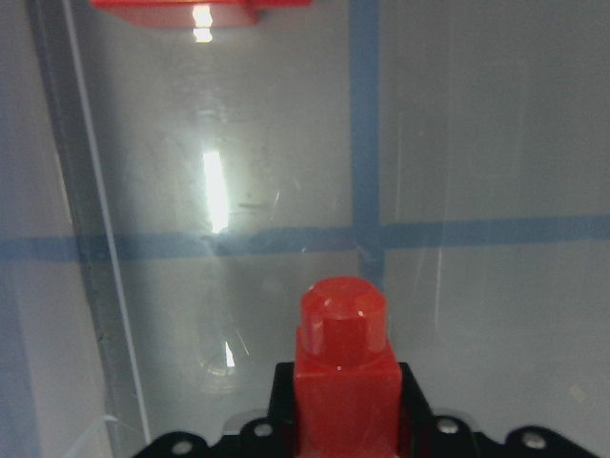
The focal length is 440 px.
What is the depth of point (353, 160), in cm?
16.5
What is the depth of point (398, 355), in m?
0.187
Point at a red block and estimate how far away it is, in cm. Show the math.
Position in the image: (348, 377)
Edges: (295, 367), (398, 367)
Span in pixels = 398 - 295 = 103 px
Actual span ~ 3.1 cm
Distance = focal length * actual span / span in pixels = 440 * 3.1 / 103 = 13.2 cm
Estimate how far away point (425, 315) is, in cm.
18.3
